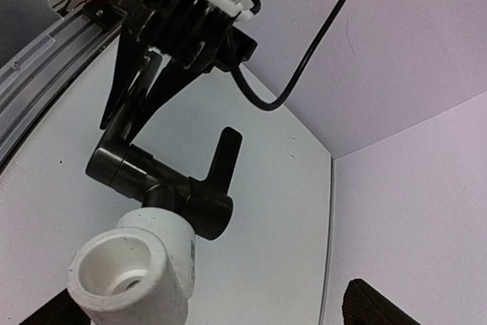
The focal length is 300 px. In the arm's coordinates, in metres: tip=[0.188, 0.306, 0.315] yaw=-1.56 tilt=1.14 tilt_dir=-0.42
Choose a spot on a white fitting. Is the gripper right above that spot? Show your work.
White fitting: at (131, 275)
Where the gripper would land: (48, 286)
Gap right in the image ≈ -0.030 m (as if seen from straight overhead; perspective puts the point's pixel right of the landing spot)
Gap up in the image ≈ 0.006 m
Image right, in the arm's axes = (cos(yaw), sin(yaw)) = (cos(-1.56), sin(-1.56)) = (0.011, -1.000)
Image up, in the arm's axes = (-sin(yaw), cos(yaw)) = (1.000, 0.011)
Move = gap right · image right + gap up · image up = -0.030 · (0.011, -1.000) + 0.006 · (1.000, 0.011) = (0.006, 0.030) m
Target = tip + move = (0.188, 0.306) + (0.006, 0.030) = (0.194, 0.336) m
Length of the move = √(0.006² + 0.030²) = 0.031 m
Lined up (within 0.02 m)? 0.031 ≥ 0.02, so no
